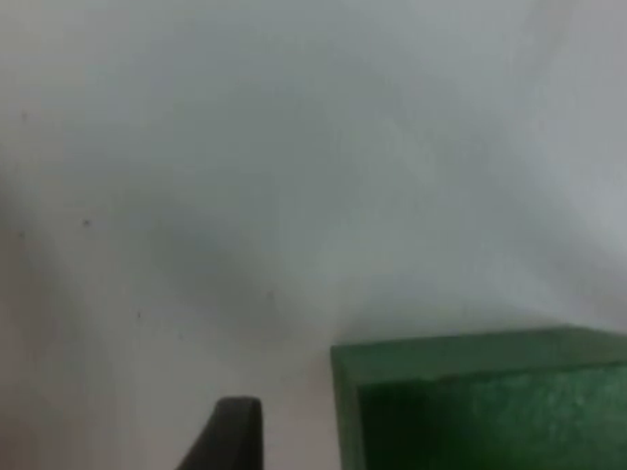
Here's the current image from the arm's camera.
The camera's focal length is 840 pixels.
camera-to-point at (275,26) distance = 167 mm
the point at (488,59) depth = 168 mm
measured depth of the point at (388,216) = 166 mm
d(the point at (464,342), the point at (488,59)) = 57 mm
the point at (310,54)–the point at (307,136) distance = 16 mm
